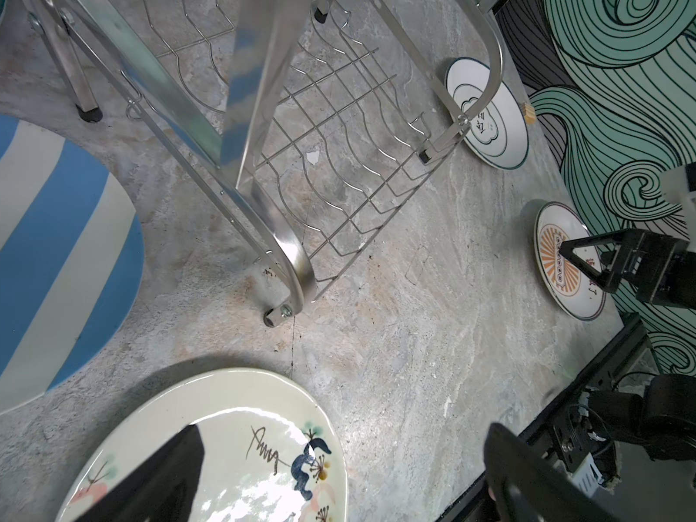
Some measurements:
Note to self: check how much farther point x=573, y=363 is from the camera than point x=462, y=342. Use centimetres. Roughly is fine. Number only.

10

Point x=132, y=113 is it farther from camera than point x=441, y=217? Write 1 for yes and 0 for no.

0

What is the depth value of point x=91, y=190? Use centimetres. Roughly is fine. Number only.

23

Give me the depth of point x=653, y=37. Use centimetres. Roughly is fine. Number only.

53

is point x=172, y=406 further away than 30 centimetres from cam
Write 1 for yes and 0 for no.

0

